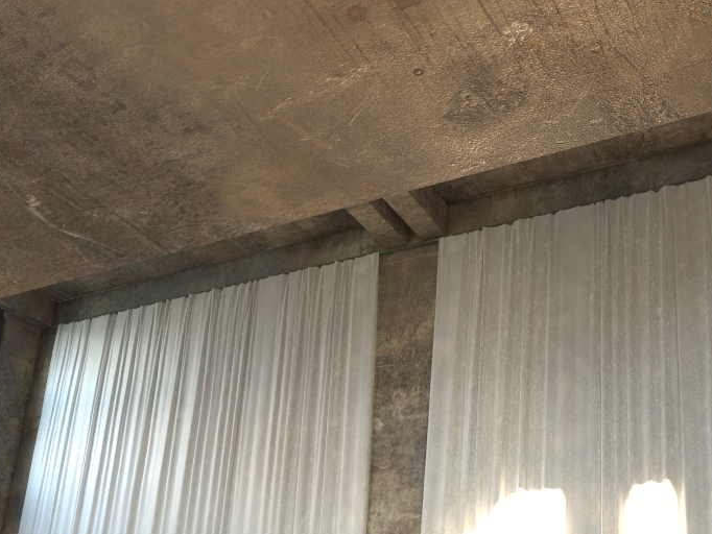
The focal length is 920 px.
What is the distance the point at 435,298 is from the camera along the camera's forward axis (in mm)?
14632

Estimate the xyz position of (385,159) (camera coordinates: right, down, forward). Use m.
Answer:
(0.15, -0.53, 4.80)

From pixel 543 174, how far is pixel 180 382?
7.24 meters

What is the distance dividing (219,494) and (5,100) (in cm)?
1119

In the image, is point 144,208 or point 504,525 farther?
point 504,525

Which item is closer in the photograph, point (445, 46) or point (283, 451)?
point (445, 46)

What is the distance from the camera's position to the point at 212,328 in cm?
1664

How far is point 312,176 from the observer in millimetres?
4989

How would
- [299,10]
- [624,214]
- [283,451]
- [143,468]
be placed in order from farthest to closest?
[143,468] > [283,451] > [624,214] > [299,10]

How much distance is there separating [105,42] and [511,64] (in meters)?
1.75

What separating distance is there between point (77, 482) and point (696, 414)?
11.1m

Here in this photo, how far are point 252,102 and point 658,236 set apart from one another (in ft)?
31.8

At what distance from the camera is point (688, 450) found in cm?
1134

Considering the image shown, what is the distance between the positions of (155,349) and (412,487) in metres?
6.29

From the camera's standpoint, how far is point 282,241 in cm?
1674

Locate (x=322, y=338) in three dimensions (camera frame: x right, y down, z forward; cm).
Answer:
(-56, 118, 1526)

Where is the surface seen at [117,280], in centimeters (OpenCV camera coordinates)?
(-480, 26, 1856)

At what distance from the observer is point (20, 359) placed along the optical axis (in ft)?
61.9

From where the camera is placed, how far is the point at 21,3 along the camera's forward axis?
13.2 feet

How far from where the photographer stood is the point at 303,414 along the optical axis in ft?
48.1

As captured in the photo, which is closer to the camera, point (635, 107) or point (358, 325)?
point (635, 107)

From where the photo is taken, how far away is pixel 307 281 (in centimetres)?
1601

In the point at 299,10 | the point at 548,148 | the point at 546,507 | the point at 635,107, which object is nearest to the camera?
the point at 299,10
